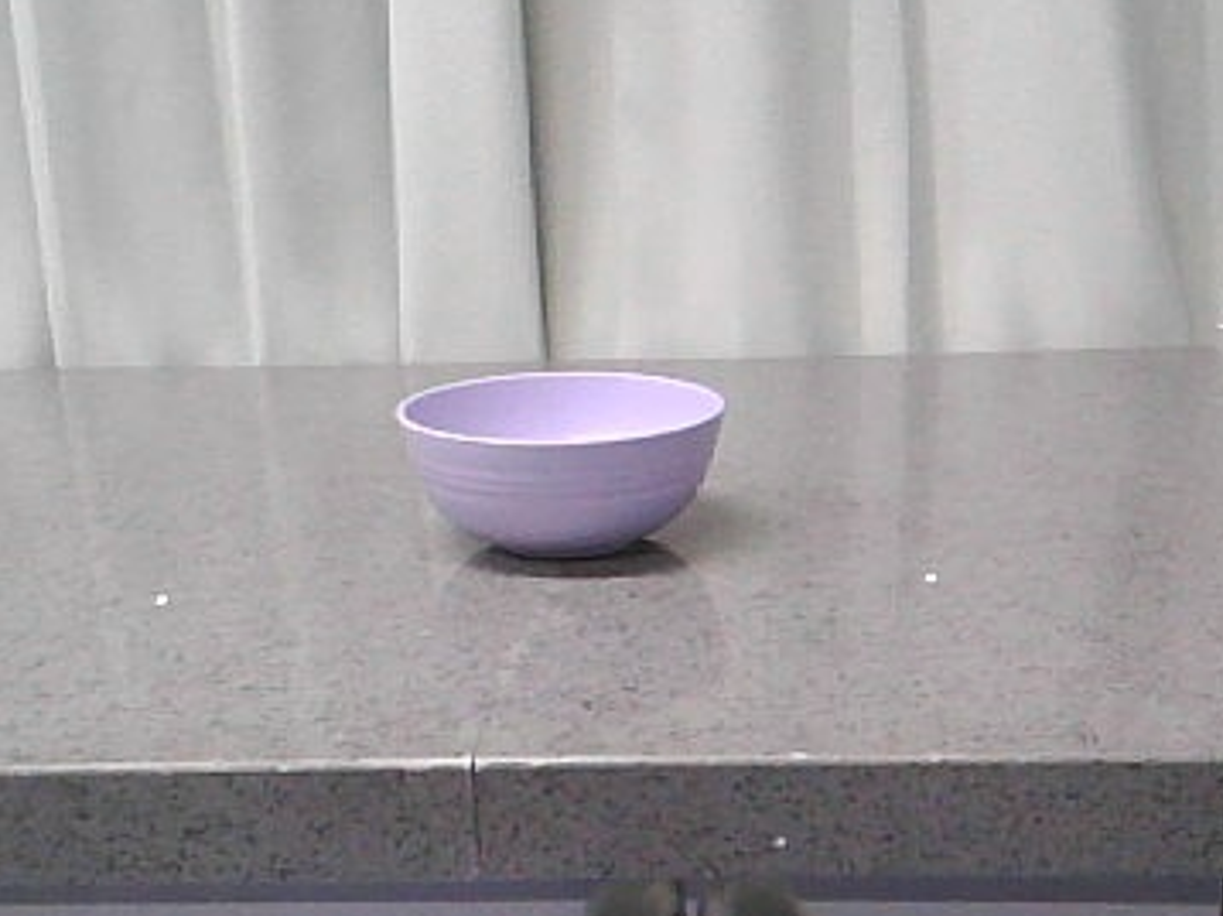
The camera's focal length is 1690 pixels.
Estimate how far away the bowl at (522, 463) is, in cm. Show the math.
True size ≈ 11.5 cm
Edge pixels: (415, 463), (708, 463)
Apparent size = 708 - 415 = 293 px
Depth = focal length * true size / apparent size = 1690 * 11.5 / 293 = 66.3 cm
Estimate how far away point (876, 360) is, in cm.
108.1
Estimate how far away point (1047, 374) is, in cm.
101.5
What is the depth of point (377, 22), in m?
1.065
